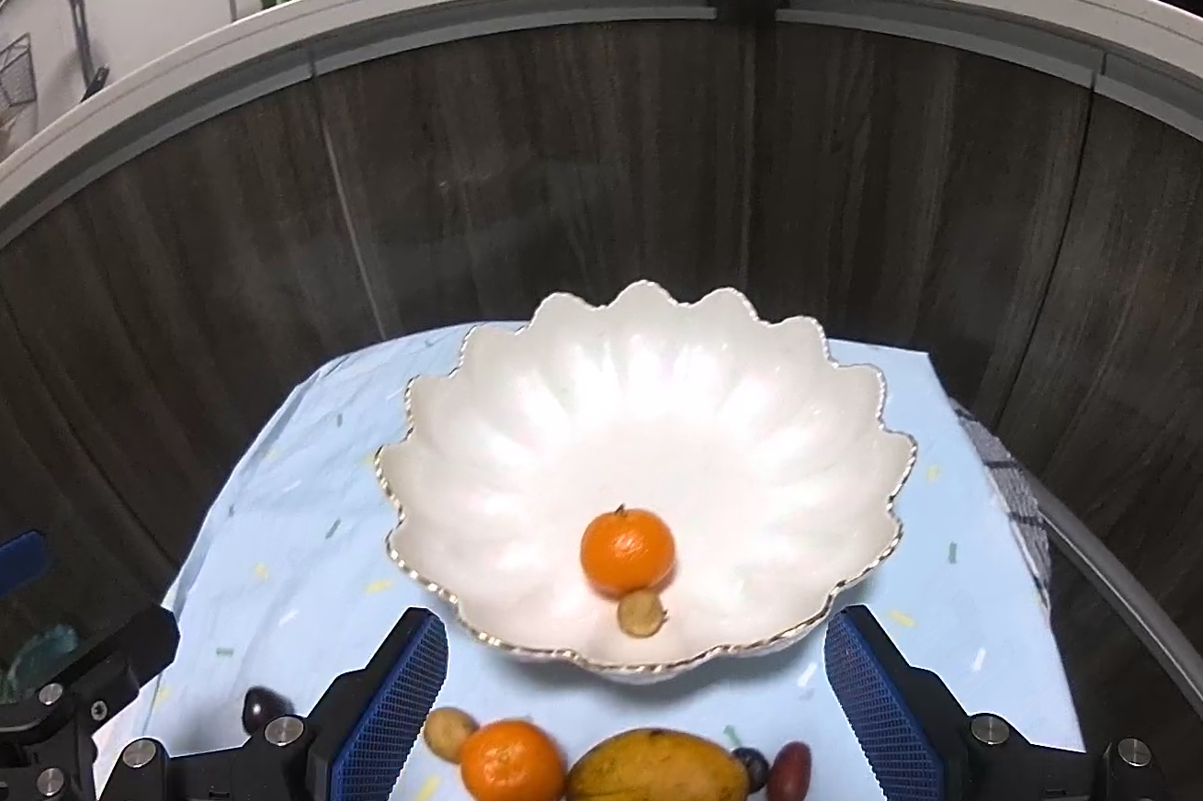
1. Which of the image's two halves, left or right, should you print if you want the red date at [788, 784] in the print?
right
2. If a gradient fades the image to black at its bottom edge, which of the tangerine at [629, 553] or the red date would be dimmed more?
the red date
